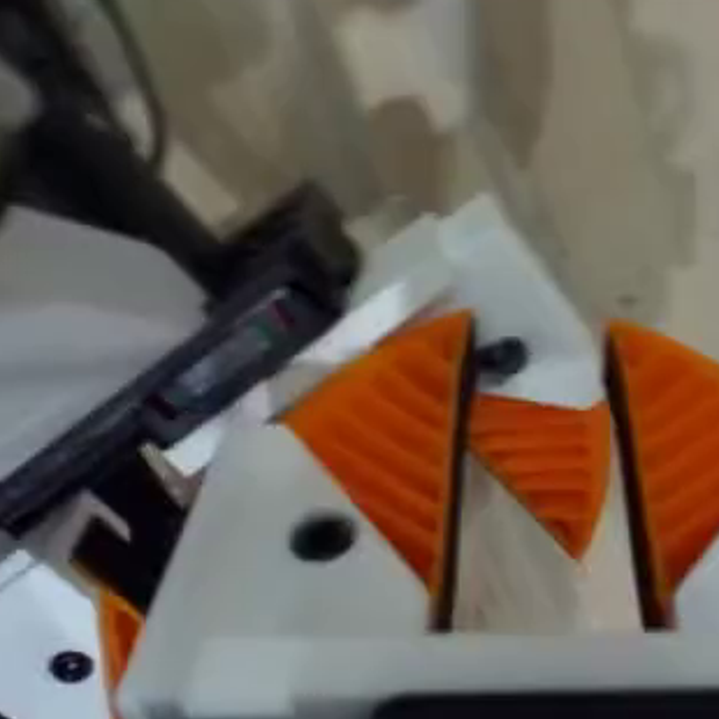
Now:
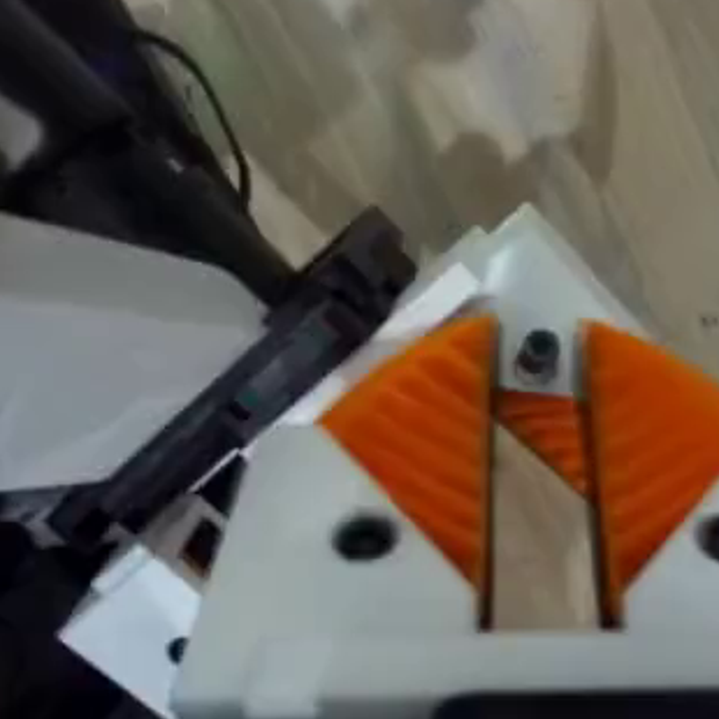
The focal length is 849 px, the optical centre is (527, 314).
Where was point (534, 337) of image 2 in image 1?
[504, 334]
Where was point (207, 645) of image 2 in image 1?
on the gripper
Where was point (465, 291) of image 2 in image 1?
[432, 285]
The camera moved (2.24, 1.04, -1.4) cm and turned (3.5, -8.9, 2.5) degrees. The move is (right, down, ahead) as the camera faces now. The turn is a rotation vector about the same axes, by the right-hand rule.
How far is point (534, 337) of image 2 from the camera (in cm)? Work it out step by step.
In image 1: (504, 334)
Lens distortion: small
With the camera's turn undone = (504, 334) rotated by (-3.5, 8.9, -2.5) degrees = (639, 385)
Disparity in x = 639 - 534 = 105 px
Pixels from centre = 639 - 527 = 112 px
Depth = (focal length * move right - pixels from centre * move ahead) / disparity = (849 * 2.24 - 112 * (-1.4)) / 105 = (1901.76 - (-156.8)) / 105 = 2058.56 / 105 = 19.6 cm
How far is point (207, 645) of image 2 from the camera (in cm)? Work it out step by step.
In image 1: it moves with the camera, so can't triangulate
Depth ≈ 10.5 cm
